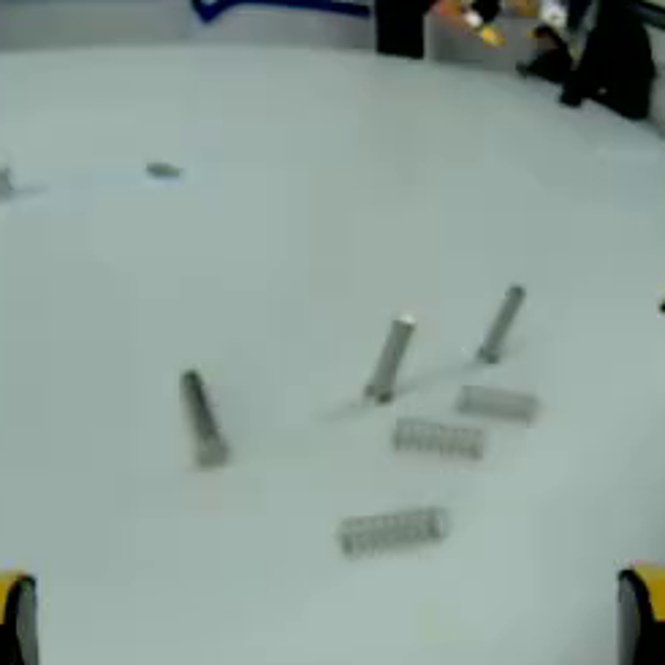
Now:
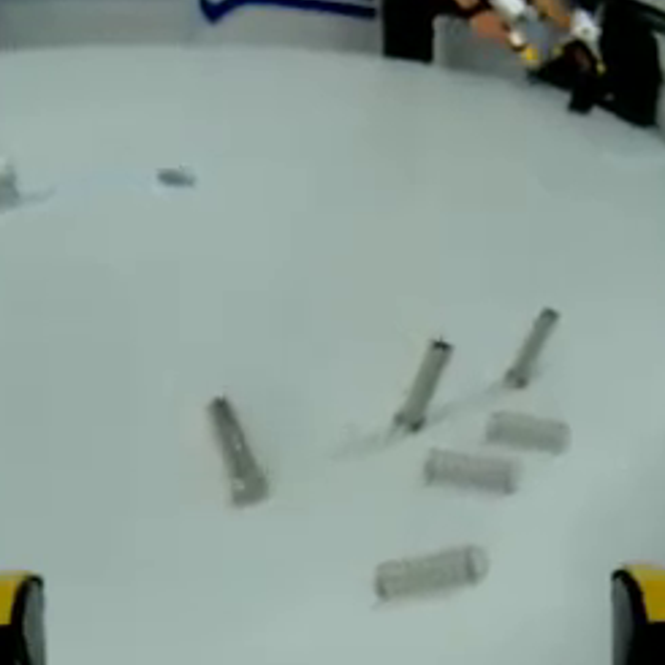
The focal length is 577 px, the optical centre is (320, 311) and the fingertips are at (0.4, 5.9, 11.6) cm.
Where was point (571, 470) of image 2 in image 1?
[542, 440]
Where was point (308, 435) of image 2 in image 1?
[278, 406]
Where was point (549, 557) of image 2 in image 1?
[520, 523]
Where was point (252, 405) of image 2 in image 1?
[221, 377]
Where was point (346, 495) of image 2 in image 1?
[313, 460]
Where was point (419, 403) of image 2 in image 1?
[387, 376]
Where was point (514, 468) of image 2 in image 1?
[482, 436]
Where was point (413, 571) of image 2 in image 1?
[378, 527]
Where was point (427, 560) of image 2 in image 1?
[391, 517]
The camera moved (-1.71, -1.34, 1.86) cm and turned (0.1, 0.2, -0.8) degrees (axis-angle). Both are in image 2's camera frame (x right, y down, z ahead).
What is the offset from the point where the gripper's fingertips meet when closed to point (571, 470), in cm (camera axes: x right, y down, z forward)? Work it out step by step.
Match in image 1: (542, 440)
Lens distortion: too large to triangulate
Estimated depth ≈ 31.6 cm
Right of the camera ≈ 15.2 cm
Down from the camera ≈ 9.6 cm
Offset = (right, down, depth) - fingertips = (15.2, 9.6, 31.6) - (0.4, 5.9, 11.6) = (14.8, 3.7, 20.0) cm
Between the fingers? no
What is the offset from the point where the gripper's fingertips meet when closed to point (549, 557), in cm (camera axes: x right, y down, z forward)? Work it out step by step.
Match in image 1: (520, 523)
Lens distortion: too large to triangulate
Estimated depth ≈ 26.1 cm
Right of the camera ≈ 11.8 cm
Down from the camera ≈ 12.7 cm
Offset = (right, down, depth) - fingertips = (11.8, 12.7, 26.1) - (0.4, 5.9, 11.6) = (11.4, 6.8, 14.5) cm
Between the fingers? no
